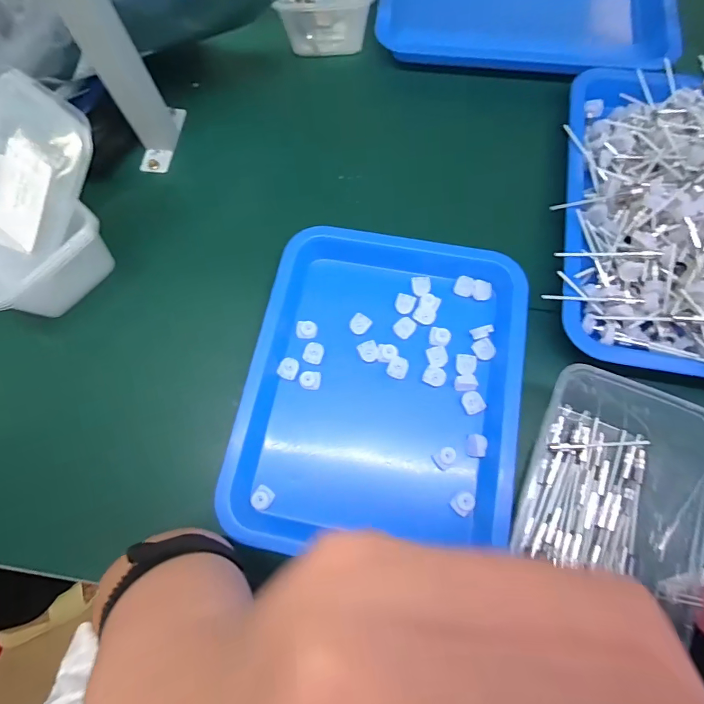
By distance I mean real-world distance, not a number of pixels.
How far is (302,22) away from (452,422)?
1.663 ft

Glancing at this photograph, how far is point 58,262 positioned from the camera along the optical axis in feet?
1.213

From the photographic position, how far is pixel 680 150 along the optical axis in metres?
0.378

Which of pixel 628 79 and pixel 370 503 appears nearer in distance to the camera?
pixel 370 503

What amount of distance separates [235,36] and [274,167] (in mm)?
155

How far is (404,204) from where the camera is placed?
485mm

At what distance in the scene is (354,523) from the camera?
1.165 feet

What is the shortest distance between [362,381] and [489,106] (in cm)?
35.1

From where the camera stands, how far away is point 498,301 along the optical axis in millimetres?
393

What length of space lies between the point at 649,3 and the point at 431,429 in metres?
0.569

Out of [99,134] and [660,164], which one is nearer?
[660,164]

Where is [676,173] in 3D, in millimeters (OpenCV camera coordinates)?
(284, -156, 369)

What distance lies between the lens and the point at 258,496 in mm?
345

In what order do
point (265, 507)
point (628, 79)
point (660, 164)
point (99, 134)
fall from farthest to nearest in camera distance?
point (99, 134)
point (628, 79)
point (660, 164)
point (265, 507)

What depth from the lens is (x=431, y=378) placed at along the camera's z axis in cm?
37.2

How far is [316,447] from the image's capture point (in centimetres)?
36.9

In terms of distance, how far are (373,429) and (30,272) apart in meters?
0.330

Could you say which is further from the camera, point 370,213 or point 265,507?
point 370,213

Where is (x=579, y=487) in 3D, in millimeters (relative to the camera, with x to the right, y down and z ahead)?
(181, 108, 337)

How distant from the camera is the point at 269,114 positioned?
0.501 meters

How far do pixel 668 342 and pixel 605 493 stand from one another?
14.0 centimetres

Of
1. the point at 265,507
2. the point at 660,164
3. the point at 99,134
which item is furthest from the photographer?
the point at 99,134

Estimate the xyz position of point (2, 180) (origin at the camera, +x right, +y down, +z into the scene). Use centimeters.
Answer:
(-31.3, -15.4, 37.9)
